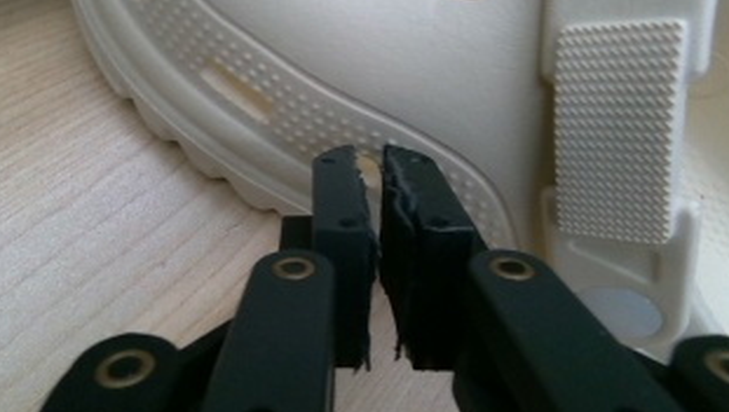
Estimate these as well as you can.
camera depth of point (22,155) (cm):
11.6
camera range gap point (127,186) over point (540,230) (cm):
2.2
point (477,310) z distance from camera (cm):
7.0
